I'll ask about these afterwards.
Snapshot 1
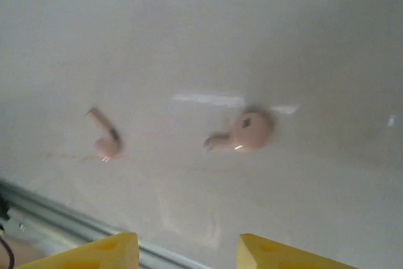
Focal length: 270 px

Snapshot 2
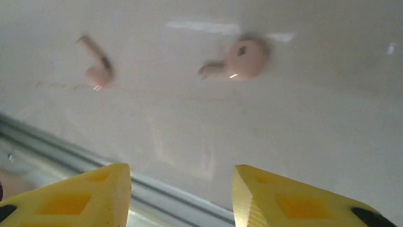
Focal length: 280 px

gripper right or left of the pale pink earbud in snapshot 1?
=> right
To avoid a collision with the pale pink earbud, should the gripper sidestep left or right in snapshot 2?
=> right
